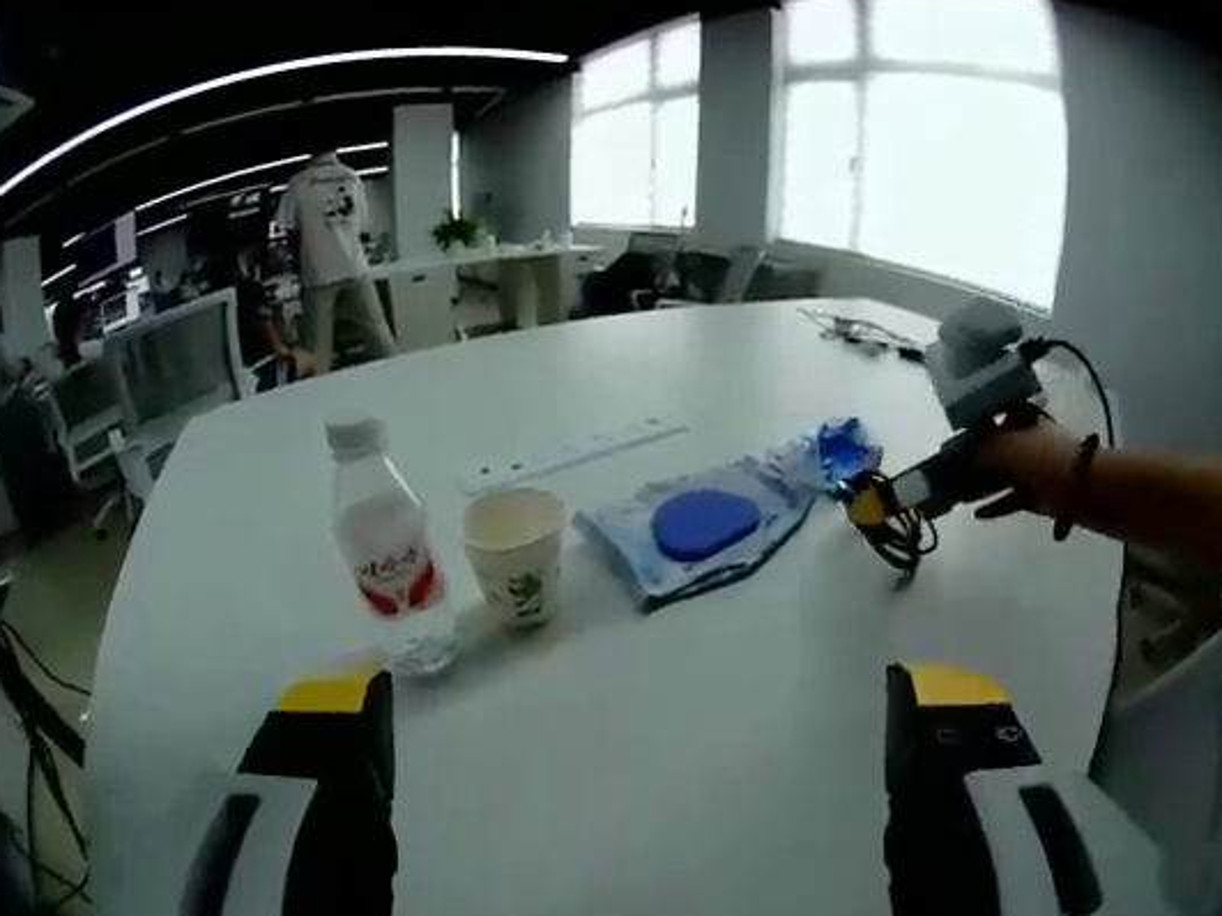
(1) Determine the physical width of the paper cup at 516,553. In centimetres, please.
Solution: About 5.9 cm.
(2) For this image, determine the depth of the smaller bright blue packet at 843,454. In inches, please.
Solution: About 21.0 in.
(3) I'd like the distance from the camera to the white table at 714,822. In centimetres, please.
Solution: About 20.5 cm.
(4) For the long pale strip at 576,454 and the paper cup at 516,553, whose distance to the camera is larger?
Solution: The long pale strip.
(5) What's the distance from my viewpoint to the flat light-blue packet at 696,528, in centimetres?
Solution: About 41.6 cm.
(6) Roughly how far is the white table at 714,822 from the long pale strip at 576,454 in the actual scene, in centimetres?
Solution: About 41.7 cm.
